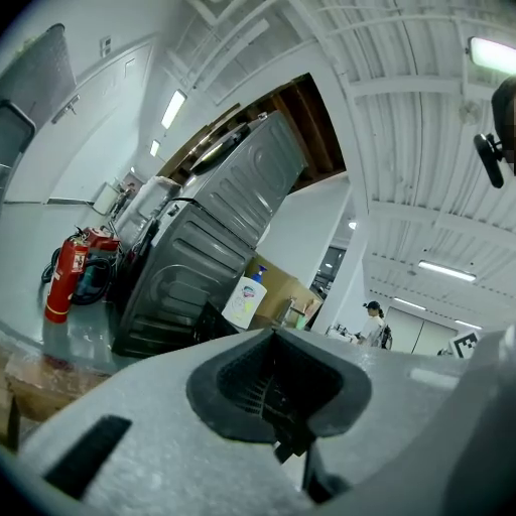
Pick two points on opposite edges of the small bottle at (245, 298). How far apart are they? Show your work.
True size ≈ 20.0 cm
Endpoints: (233, 322), (263, 266)
Size in pixels = √((263 - 233)² + (322 - 266)²) = 64 px
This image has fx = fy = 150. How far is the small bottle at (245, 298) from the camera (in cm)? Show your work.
Depth = focal length × true size / size in pixels = 150 × 20.0 / 64 = 46.9 cm
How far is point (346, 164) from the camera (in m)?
1.608
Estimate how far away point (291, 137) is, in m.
0.922
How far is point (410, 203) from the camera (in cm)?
172.0
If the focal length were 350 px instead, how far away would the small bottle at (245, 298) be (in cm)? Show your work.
Depth = focal length × true size / size in pixels = 350 × 20.0 / 64 = 109.4 cm
